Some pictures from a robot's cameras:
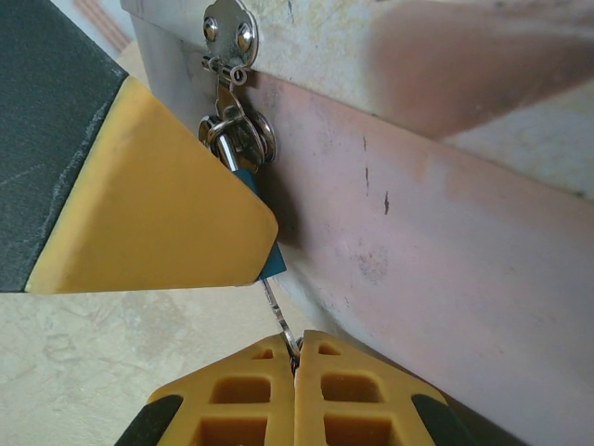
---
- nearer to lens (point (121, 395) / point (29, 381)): Point (121, 395)
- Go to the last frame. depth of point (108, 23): 57.5 centimetres
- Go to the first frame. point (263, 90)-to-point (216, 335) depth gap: 15.1 centimetres
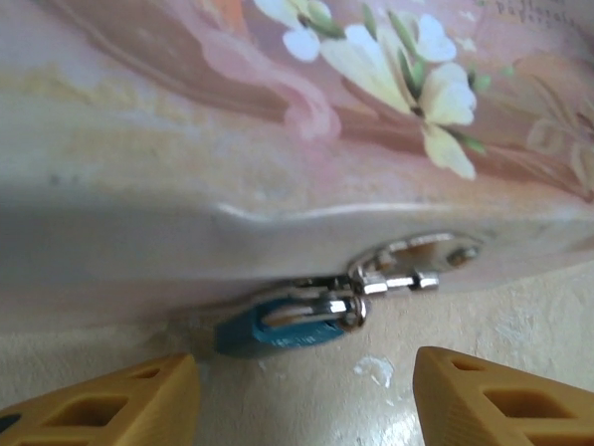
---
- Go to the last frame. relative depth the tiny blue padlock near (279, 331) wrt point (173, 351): -2.2 centimetres
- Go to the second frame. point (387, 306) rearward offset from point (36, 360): 4.8 centimetres
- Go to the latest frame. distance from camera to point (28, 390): 9.3 centimetres
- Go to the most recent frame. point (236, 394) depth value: 11.1 centimetres
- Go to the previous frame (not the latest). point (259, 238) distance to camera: 8.1 centimetres
